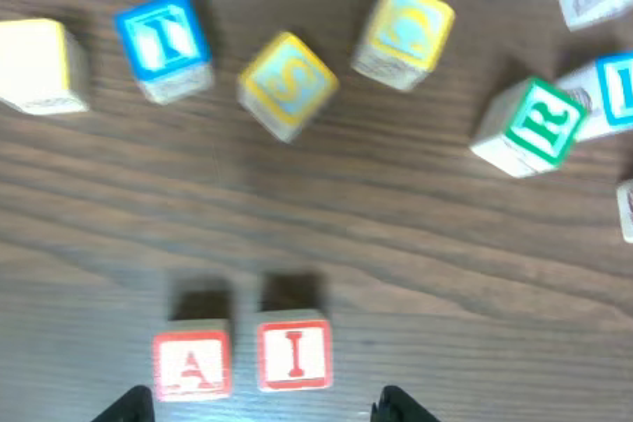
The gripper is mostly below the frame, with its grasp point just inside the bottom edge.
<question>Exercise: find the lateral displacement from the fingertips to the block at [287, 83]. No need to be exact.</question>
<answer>right by 1 centimeter</answer>
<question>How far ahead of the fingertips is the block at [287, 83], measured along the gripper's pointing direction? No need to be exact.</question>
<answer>approx. 13 centimeters</answer>
